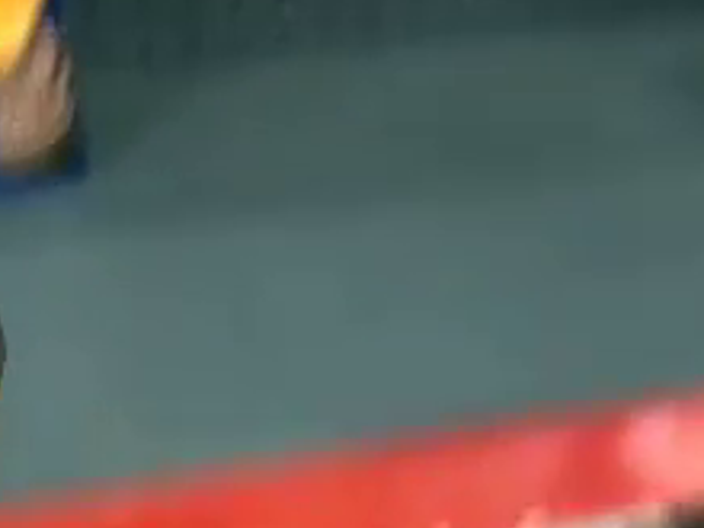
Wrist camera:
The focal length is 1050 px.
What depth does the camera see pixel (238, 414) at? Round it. 0.34 metres
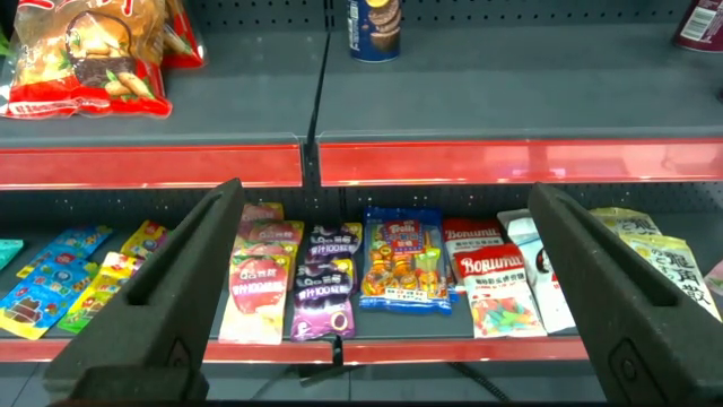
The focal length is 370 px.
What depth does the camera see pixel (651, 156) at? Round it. 0.34 metres
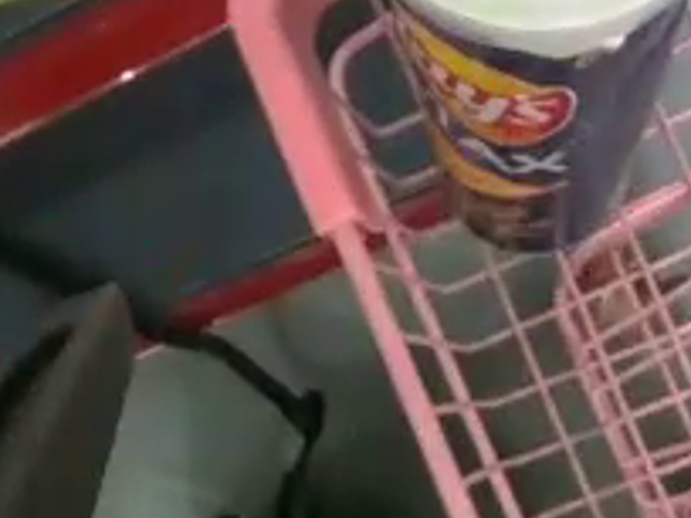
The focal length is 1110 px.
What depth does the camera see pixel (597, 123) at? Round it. 0.24 metres
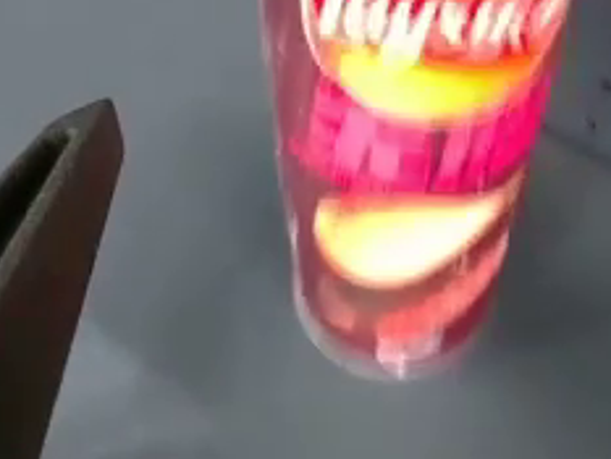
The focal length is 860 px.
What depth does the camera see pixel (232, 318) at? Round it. 0.29 metres
